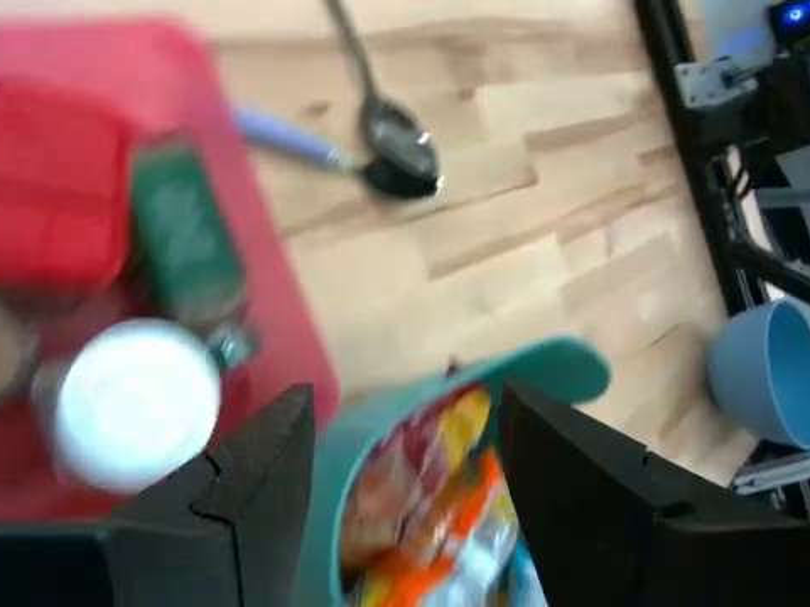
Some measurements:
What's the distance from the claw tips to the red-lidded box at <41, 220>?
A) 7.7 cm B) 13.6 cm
B) 13.6 cm
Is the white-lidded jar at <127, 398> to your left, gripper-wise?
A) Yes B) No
A) Yes
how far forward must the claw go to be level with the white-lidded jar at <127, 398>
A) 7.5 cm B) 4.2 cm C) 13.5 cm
B) 4.2 cm
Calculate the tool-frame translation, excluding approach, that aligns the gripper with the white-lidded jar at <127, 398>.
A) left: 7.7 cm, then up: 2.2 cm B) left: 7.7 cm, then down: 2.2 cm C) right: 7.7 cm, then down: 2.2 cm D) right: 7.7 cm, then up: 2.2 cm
B) left: 7.7 cm, then down: 2.2 cm
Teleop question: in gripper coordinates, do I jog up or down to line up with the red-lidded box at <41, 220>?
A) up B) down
A) up
